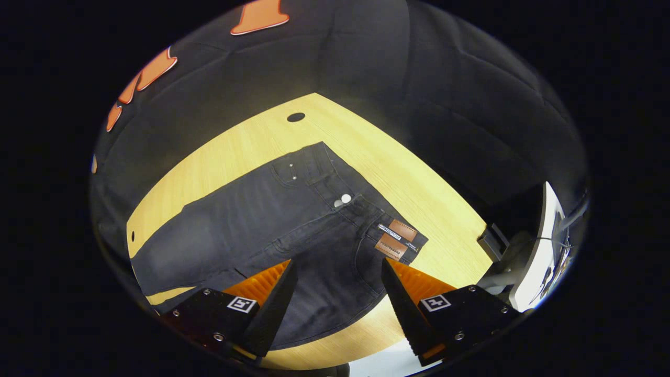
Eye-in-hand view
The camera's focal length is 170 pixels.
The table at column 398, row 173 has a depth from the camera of 304 mm.
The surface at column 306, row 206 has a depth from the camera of 260 mm.
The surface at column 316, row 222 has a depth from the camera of 243 mm.
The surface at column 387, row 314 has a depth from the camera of 168 mm.
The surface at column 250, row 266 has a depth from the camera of 204 mm.
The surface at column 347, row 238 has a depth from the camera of 227 mm.
